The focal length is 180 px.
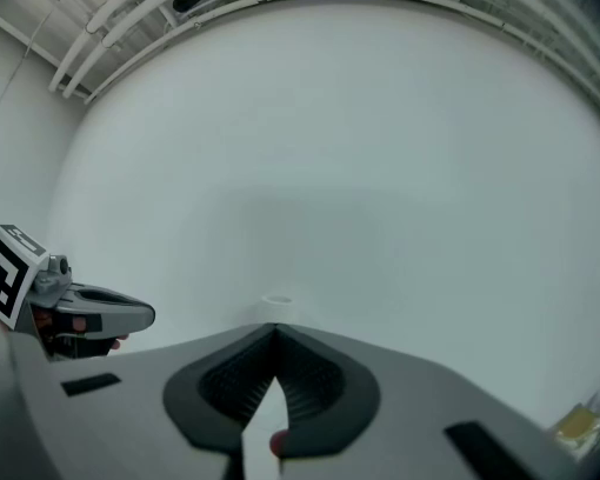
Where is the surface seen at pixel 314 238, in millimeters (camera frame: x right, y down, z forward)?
(26, -3, 313)

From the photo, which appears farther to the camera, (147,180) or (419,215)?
(147,180)

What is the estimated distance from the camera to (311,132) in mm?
345

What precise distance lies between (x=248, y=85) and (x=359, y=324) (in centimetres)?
64.4

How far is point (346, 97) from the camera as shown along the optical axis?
349 millimetres

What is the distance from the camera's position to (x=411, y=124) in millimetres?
320

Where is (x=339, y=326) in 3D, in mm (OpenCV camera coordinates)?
(69, 146, 285)

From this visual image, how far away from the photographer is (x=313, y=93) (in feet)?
1.19

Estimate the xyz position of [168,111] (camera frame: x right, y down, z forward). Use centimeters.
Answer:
(-45.2, -46.2, 44.1)

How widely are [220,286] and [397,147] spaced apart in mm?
448

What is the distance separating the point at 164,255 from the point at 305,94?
0.52 m

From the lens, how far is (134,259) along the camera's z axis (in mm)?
360

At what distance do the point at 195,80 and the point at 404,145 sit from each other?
0.72 metres

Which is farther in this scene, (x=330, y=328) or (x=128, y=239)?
(x=128, y=239)

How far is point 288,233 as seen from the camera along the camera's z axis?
319 millimetres

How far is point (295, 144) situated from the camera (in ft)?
1.13

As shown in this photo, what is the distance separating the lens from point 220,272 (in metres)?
0.32

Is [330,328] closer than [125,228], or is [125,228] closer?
[330,328]

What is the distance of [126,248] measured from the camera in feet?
1.22

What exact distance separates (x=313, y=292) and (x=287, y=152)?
10.98 inches

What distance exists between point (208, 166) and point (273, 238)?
9.52 inches
